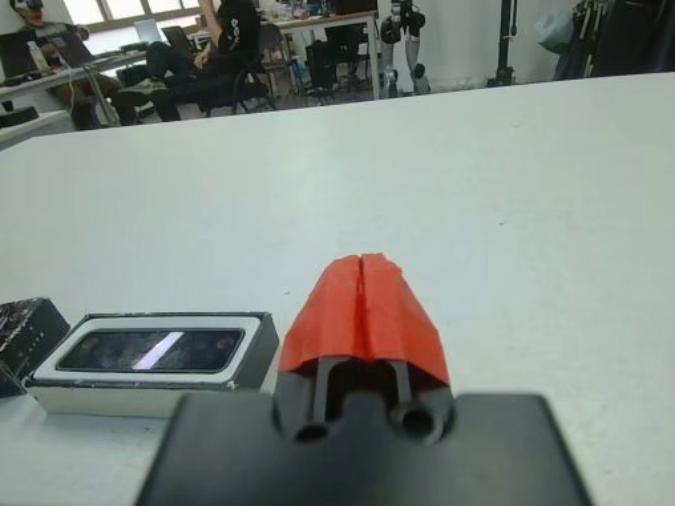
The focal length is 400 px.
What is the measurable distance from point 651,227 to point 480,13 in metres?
3.259

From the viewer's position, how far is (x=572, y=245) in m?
0.231

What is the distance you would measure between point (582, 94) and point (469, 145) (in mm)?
215

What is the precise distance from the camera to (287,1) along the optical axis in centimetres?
341.2

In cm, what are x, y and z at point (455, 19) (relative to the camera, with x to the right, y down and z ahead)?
(83.8, -164.5, 298.1)

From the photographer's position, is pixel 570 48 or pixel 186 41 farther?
pixel 186 41

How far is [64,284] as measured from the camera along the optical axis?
29.4 centimetres

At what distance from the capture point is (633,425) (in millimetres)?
130

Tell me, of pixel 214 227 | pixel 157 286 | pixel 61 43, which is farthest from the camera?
pixel 61 43

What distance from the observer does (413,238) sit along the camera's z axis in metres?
0.270

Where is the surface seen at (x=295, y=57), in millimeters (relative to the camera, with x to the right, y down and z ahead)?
(-333, -1571, 3460)

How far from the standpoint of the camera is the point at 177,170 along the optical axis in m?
0.488

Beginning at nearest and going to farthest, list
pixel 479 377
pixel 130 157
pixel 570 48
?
1. pixel 479 377
2. pixel 130 157
3. pixel 570 48

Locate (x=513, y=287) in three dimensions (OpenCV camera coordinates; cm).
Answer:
(9.4, 1.8, 20.7)

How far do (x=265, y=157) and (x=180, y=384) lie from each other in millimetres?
363

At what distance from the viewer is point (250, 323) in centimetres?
18.8

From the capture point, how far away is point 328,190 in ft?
1.197

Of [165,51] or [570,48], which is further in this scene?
[165,51]

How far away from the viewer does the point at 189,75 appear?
9.142 ft

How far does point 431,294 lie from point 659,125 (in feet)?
1.101

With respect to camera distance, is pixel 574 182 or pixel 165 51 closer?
pixel 574 182

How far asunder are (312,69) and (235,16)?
0.778 metres
